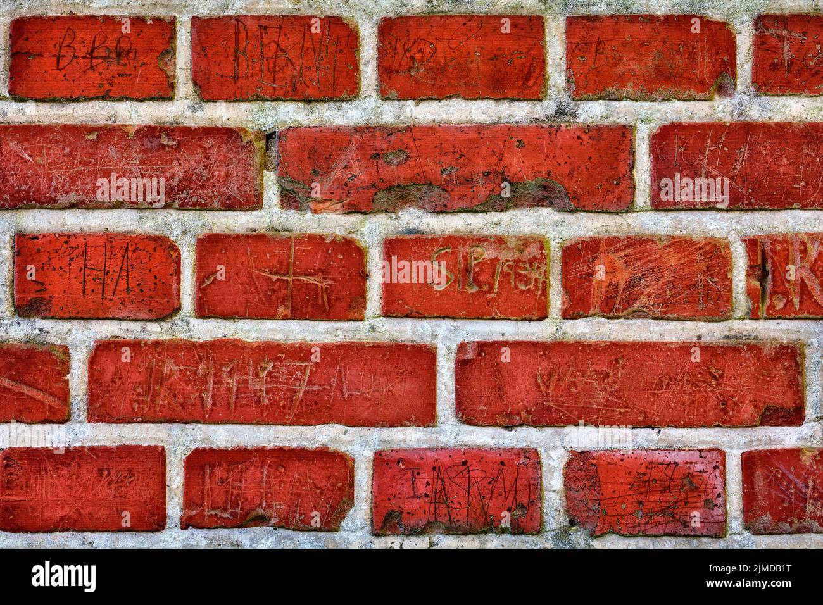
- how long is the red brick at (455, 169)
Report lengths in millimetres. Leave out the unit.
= 233
